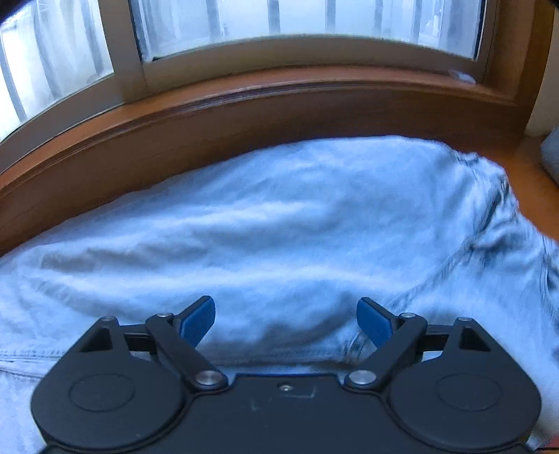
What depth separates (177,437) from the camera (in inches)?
1.55

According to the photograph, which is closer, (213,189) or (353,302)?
(353,302)

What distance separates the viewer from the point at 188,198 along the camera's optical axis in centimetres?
25.9

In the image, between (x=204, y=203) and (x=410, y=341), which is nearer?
(x=410, y=341)

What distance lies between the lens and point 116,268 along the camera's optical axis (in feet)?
0.685

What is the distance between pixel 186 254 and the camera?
212 mm

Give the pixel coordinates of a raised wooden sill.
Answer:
[279,108]

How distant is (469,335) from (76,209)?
0.421m

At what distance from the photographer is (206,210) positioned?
0.243 m

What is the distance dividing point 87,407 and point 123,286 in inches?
7.22

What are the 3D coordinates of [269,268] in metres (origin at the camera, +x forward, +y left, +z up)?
(0.196, 0.013, -0.017)

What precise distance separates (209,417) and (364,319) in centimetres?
9.7

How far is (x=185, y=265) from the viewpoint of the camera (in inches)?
8.17

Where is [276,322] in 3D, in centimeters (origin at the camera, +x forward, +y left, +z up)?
(16.3, 0.6, -4.9)

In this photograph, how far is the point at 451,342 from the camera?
0.073 meters

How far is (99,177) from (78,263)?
0.118 meters

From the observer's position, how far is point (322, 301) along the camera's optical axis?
168 millimetres

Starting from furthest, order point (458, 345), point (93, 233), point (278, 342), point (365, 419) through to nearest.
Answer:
point (93, 233)
point (278, 342)
point (458, 345)
point (365, 419)
